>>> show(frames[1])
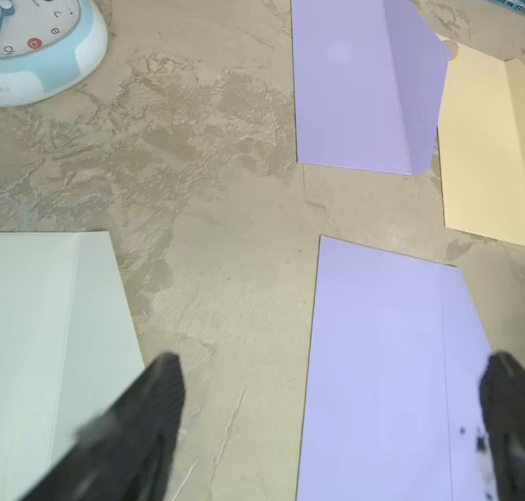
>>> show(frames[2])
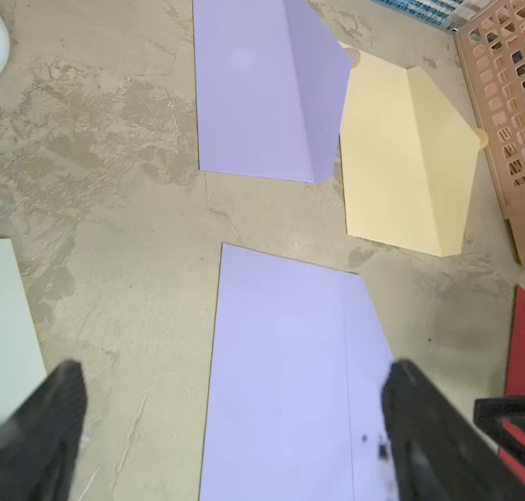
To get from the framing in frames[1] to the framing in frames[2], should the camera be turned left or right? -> right
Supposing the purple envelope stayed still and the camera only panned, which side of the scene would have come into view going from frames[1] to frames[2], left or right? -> right
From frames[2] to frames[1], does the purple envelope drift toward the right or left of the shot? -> right
